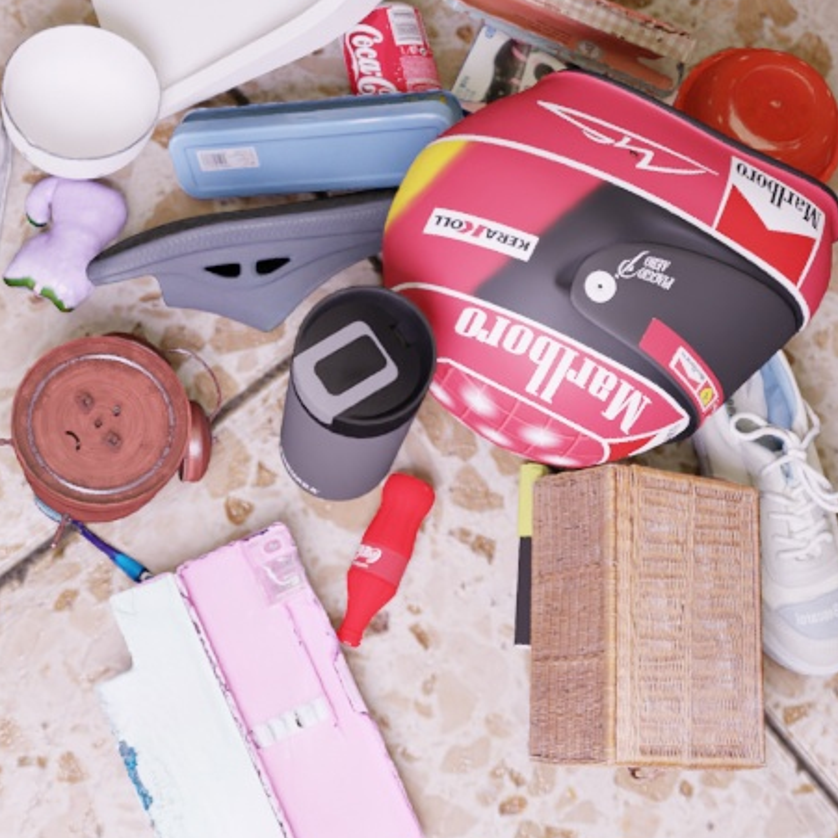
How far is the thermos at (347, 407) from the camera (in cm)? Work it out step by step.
Opposite edges: (374, 286), (340, 500)
True size parallel to the image plane ≈ 13.7 cm
Size in pixels = sqrt((374 - 340)^2 + (500 - 286)^2) = 217 px
Focal length ≈ 1700 px
Depth = focal length * true size / size in pixels = 1700 * 13.7 / 217 = 107.3 cm
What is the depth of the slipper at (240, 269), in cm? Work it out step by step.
Opposite edges: (89, 279), (383, 237)
True size parallel to the image plane ≈ 20.7 cm
Size in pixels = sqrt((383 - 89)^2 + (279 - 237)^2) = 297 px
Depth = focal length * true size / size in pixels = 1700 * 20.7 / 297 = 118.5 cm
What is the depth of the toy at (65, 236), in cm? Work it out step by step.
Opposite edges: (106, 181), (47, 299)
True size parallel to the image plane ≈ 9.4 cm
Size in pixels = sqrt((106 - 47)^2 + (299 - 181)^2) = 132 px
Depth = focal length * true size / size in pixels = 1700 * 9.4 / 132 = 121.1 cm
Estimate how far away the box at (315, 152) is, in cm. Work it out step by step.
Opposite edges: (168, 141), (460, 119)
True size parallel to the image plane ≈ 20.8 cm
Size in pixels = sqrt((460 - 168)^2 + (141 - 119)^2) = 293 px
Depth = focal length * true size / size in pixels = 1700 * 20.8 / 293 = 120.7 cm
